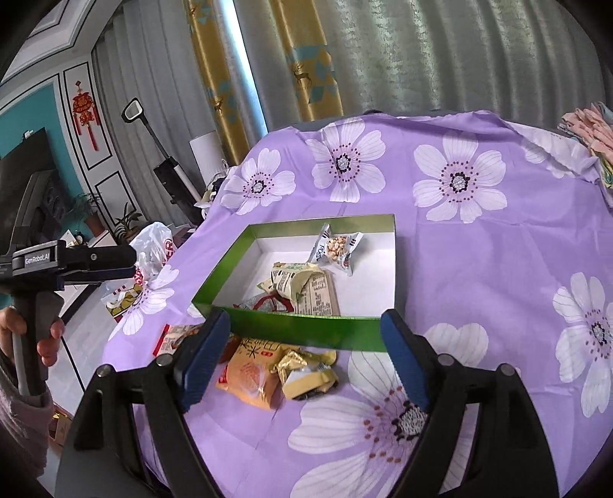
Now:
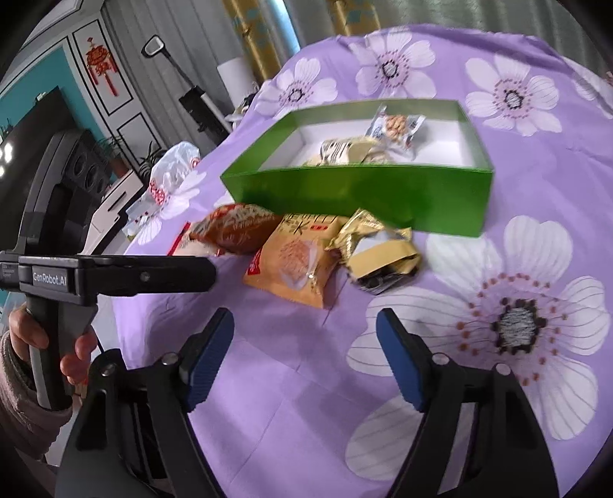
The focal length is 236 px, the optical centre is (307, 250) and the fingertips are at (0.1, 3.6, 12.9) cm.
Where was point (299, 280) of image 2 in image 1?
[253, 392]
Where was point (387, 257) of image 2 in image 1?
[308, 385]
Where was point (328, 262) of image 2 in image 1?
[273, 379]
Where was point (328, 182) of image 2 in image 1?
[272, 321]
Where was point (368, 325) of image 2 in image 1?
[302, 421]
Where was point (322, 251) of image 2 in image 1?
[268, 373]
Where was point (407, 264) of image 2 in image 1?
[325, 386]
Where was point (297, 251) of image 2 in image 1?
[251, 372]
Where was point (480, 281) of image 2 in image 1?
[388, 389]
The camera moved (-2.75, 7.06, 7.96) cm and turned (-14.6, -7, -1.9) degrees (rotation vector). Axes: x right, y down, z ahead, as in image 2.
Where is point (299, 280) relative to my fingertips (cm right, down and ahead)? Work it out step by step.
Same point in image 1: (253, 392)
Lens distortion: too large to triangulate
Depth ≈ 17.7 cm
Right of the camera = (x - centre x) * depth / focal length = (299 - 307) * 17.7 / 236 = -0.6 cm
Down from the camera = (y - centre y) * depth / focal length = (280 - 250) * 17.7 / 236 = 2.2 cm
Offset = (right, down, depth) - fingertips = (-0.6, 2.2, 17.7) - (0.1, 3.6, 12.9) = (-0.7, -1.4, 4.8) cm
If I closed now, would that point be between the fingertips? no
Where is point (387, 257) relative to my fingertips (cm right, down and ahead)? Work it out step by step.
Same point in image 1: (308, 385)
Lens distortion: too large to triangulate
Depth ≈ 14.0 cm
Right of the camera ≈ 5.0 cm
Down from the camera ≈ 0.4 cm
Offset = (right, down, depth) - fingertips = (5.0, 0.4, 14.0) - (0.1, 3.6, 12.9) = (4.9, -3.2, 1.1) cm
If I closed now, would that point be between the fingertips? no
